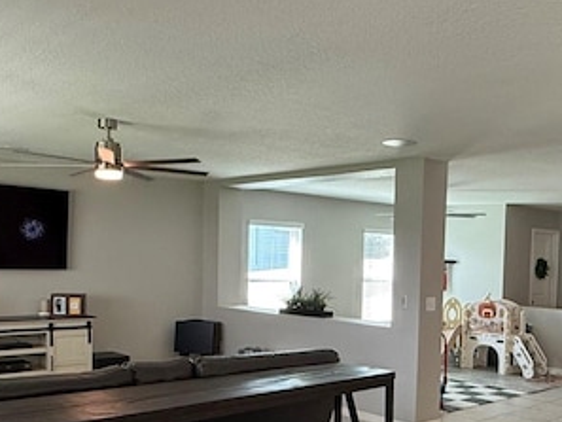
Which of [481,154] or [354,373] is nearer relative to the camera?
[354,373]

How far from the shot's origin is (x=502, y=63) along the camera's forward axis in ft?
9.49

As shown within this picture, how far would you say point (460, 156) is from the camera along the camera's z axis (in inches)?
210

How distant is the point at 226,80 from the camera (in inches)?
138

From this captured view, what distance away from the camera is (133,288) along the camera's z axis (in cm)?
763

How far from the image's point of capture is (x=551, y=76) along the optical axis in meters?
3.03

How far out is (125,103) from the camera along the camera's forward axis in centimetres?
413

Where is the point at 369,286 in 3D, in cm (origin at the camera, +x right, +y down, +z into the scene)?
(146, 124, 1019)

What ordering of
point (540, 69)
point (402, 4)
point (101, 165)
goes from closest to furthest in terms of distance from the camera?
point (402, 4), point (540, 69), point (101, 165)

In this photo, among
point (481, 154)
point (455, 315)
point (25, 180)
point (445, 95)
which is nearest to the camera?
point (445, 95)

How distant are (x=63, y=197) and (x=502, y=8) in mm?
5819

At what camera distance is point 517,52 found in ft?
8.94

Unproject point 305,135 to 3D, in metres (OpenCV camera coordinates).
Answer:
(0.20, -0.55, 4.86)

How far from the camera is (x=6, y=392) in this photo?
271 centimetres

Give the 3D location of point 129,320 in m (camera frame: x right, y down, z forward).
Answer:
(-1.73, 1.30, 7.58)

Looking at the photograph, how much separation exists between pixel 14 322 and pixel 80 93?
325 centimetres

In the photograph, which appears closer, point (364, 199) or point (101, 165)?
point (101, 165)

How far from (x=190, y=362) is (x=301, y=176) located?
3901 millimetres

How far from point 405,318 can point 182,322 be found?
337 cm

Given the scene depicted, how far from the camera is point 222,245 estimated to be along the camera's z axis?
8.08 meters

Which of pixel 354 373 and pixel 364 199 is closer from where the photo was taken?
pixel 354 373

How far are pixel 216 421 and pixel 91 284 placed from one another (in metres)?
4.37

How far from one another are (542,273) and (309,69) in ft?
26.7
